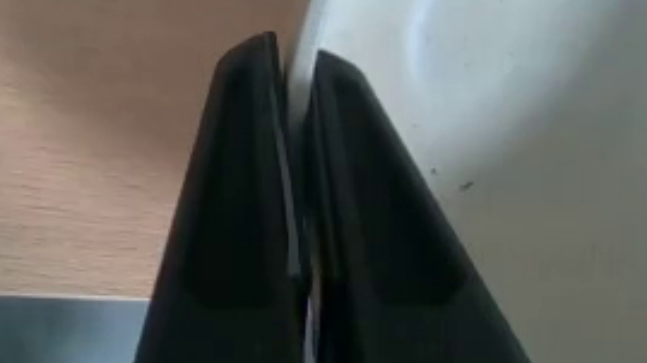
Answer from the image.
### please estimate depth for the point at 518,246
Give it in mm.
That's 190 mm.

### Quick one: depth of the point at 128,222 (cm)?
17.7 cm.

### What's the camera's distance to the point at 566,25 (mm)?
Looks like 190 mm.

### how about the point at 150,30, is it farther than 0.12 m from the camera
Yes.

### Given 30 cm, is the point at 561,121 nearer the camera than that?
Yes.

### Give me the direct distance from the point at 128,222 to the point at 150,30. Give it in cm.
Just about 4.5 cm.

